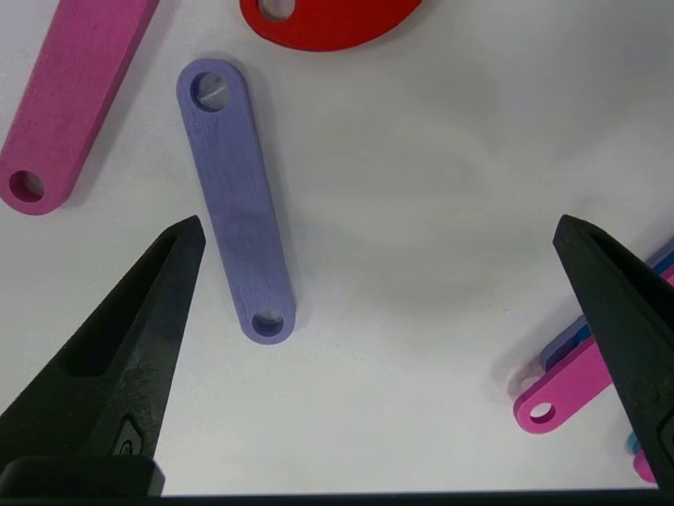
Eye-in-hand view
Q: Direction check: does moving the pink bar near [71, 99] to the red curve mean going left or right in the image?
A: Right.
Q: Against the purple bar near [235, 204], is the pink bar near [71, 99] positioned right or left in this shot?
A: Left.
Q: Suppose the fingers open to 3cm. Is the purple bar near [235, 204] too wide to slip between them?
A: No.
